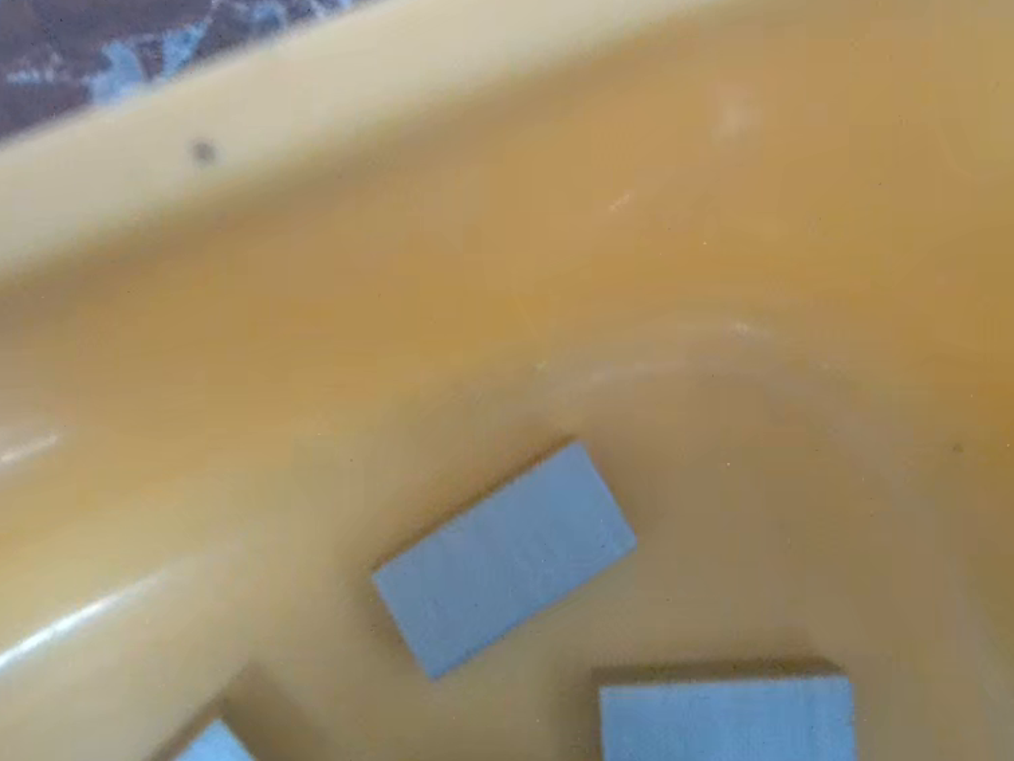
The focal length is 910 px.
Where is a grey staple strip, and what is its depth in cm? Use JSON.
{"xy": [546, 533], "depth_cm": 9.7}
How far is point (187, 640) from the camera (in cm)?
9.8
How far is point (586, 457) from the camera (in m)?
0.097
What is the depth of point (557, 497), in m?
0.097
